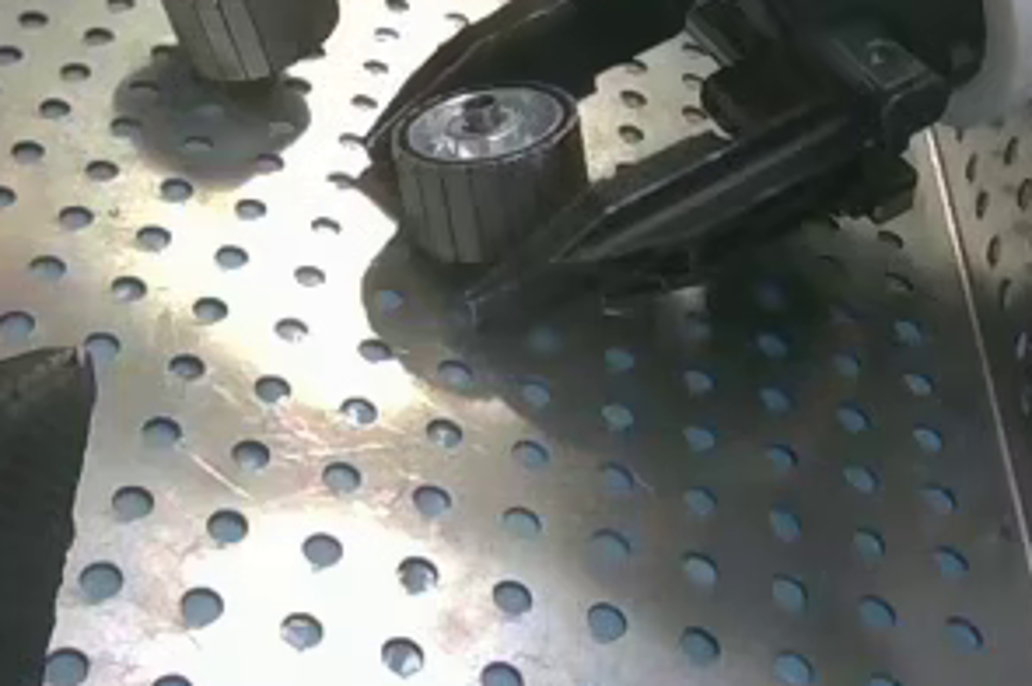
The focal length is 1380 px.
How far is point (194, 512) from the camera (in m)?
0.216
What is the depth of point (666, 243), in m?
0.248
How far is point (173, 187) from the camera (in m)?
0.274
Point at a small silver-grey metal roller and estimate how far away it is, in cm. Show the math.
Pixel: (491, 159)
Opposite edges: (401, 189), (584, 160)
Span in pixels = √((584 − 401)² + (189 − 160)²) = 185 px
Real span ≈ 3.5 cm
Distance from the camera = focal length × real span / span in pixels = 1380 × 3.5 / 185 = 26.1 cm
